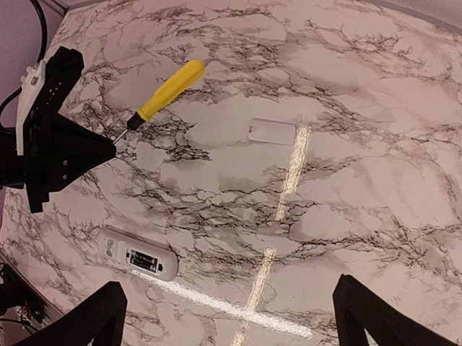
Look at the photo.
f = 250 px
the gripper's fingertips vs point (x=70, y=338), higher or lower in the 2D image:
higher
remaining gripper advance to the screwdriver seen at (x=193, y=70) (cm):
18.6
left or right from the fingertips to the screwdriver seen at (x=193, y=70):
left
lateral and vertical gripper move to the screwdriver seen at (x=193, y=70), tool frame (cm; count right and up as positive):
(-3.3, 7.4)
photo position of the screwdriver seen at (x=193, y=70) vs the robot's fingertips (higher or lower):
higher
